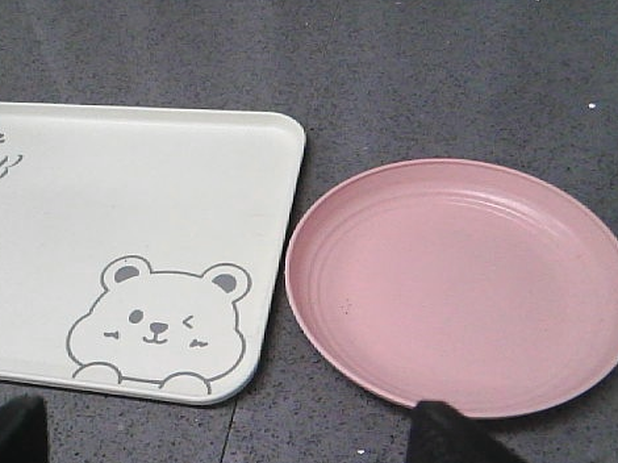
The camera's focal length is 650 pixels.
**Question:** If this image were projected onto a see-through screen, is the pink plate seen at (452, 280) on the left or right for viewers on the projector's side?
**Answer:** right

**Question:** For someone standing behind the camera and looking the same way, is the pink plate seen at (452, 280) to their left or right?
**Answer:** right

